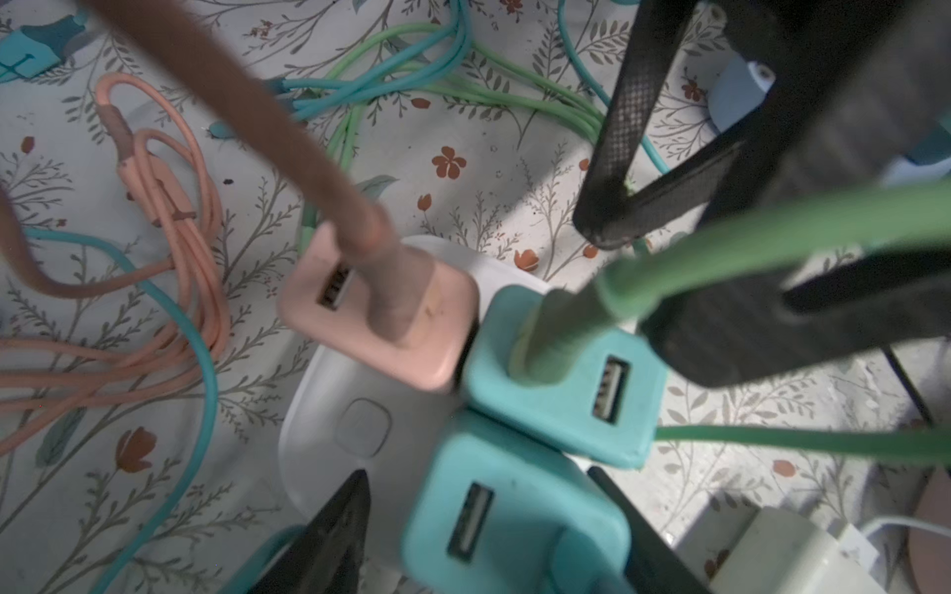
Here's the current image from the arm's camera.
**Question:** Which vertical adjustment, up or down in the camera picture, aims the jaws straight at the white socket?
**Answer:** up

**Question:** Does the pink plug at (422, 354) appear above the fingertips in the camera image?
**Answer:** yes

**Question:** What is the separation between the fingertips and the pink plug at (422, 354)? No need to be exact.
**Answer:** about 5 cm

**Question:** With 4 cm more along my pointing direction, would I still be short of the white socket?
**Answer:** no

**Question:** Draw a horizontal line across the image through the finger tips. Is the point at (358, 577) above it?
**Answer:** no

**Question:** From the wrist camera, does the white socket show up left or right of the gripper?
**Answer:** left

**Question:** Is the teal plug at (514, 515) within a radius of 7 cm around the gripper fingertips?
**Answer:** yes

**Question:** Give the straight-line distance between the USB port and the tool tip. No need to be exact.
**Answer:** about 3 cm

